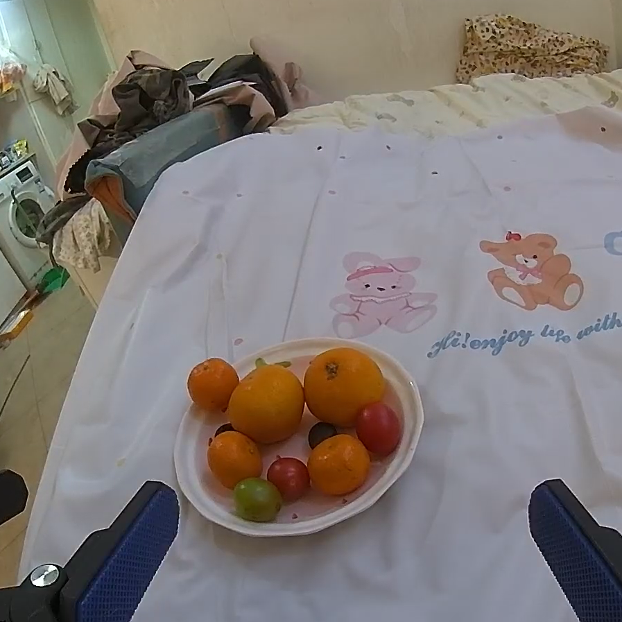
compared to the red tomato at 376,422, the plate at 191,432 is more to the left in this shot.
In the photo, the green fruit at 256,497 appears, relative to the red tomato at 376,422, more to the left.
